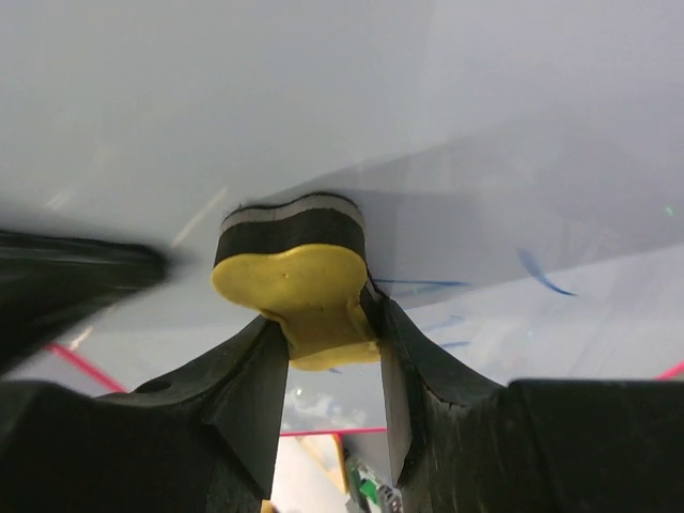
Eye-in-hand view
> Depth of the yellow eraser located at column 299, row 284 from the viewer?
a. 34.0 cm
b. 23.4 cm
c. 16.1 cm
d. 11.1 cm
d
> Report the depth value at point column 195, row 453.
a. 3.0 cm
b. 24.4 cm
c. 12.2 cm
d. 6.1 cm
d
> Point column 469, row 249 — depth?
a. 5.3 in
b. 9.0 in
a
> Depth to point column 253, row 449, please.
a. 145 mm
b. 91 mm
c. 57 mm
b
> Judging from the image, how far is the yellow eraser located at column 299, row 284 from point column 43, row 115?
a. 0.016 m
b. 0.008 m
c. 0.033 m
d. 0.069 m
d
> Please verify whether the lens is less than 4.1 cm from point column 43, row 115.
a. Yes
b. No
b
